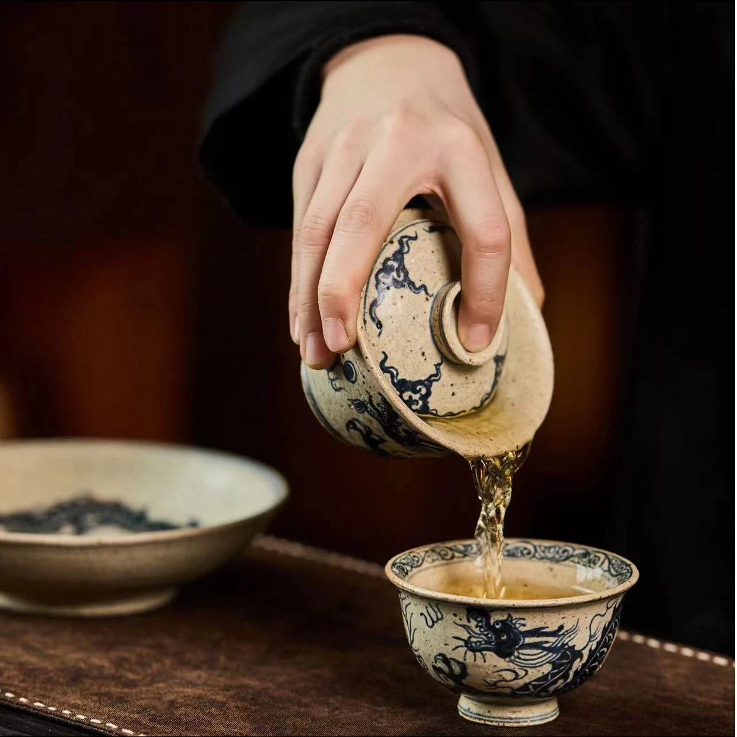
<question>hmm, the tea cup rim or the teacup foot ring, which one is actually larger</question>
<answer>The tea cup rim</answer>
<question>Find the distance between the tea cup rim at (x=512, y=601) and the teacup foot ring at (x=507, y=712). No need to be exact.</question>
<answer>0.05 m</answer>
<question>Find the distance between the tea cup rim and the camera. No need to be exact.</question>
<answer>0.54 m</answer>
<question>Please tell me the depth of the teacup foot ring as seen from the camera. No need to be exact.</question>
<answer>0.57 m</answer>
